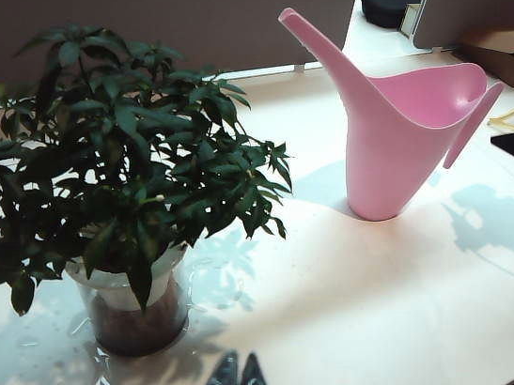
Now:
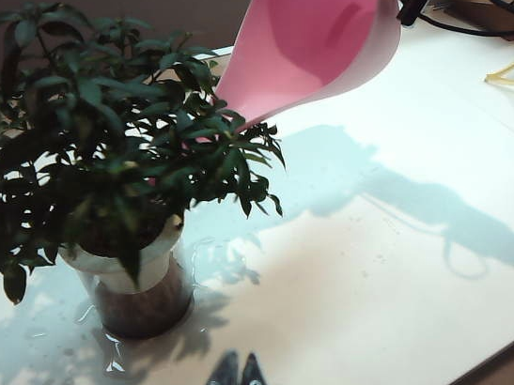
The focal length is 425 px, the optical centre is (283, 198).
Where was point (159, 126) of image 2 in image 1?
[180, 153]
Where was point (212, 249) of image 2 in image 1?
[211, 270]
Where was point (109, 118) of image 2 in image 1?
[139, 146]
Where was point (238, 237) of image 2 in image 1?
[237, 260]
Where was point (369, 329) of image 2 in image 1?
[362, 364]
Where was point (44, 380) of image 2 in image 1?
out of view
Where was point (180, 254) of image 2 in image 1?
[179, 274]
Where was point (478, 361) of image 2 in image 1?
out of view
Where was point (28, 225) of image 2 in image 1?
[40, 237]
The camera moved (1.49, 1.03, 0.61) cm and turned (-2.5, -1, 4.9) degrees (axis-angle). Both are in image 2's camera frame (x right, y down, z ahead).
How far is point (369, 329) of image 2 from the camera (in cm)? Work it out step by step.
Same point in image 1: (362, 364)
Lens distortion: small
Corrected for the turn = (362, 364) rotated by (2.5, 1, -4.9) degrees = (381, 336)
Shift in x = 381 - 369 = 12 px
Pixels from centre = 381 - 283 = 98 px
Depth = (focal length * move right - pixels from centre * move ahead) / shift = (425 * 1.49 - 98 * 0.61) / 12 = (633.25 - 59.78) / 12 = 573.47 / 12 = 47.8 cm
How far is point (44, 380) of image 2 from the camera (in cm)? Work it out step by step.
Same point in image 1: out of view, so can't triangulate
Depth by eye ~ 42.1 cm
